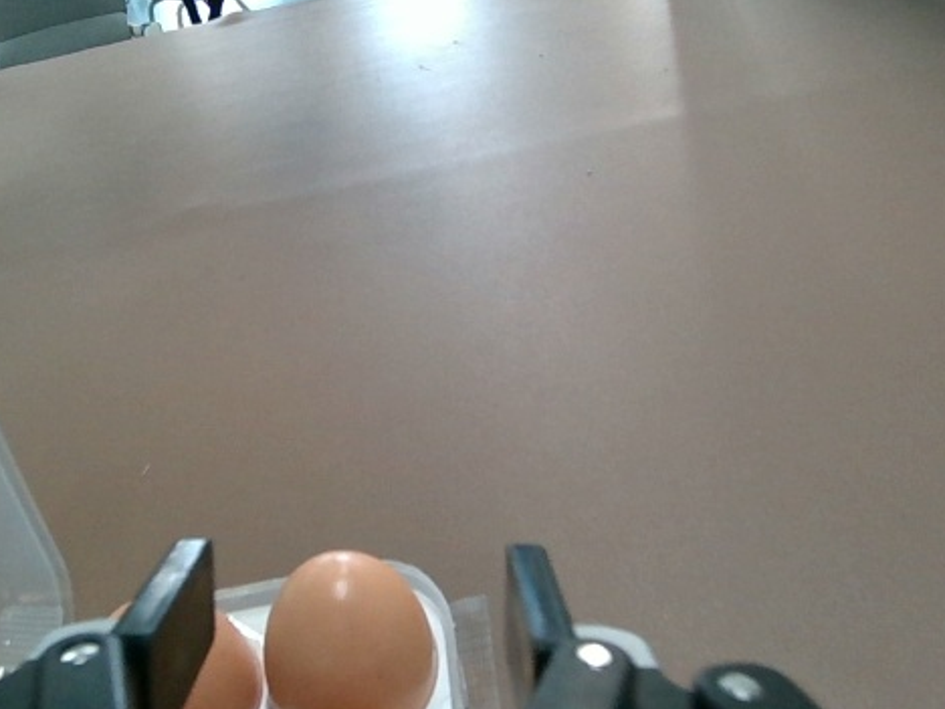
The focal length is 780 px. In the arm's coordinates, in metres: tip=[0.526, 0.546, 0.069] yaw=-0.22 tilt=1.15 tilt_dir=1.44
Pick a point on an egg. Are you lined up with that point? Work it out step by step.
Egg: pixel (350, 647)
Going straight down, the gripper lands at: (383, 632)
Offset right in the picture ≈ -0.008 m
Offset up in the picture ≈ -0.003 m
Picture right, in the arm's axes = (cos(yaw), sin(yaw)) = (cos(-0.22), sin(-0.22)) = (0.976, -0.218)
Picture up, in the arm's axes = (-sin(yaw), cos(yaw)) = (0.218, 0.976)
Move = offset right × picture right + offset up × picture up = -0.008 × (0.976, -0.218) + (-0.003) × (0.218, 0.976) = (-0.008, -0.001) m
Goal = tip + move = (0.526, 0.546) + (-0.008, -0.001) = (0.518, 0.545) m
Distance to move = √((-0.008)² + (-0.001)²) = 0.008 m
Lined up (within 0.02 m)? 0.008 < 0.02, so yes
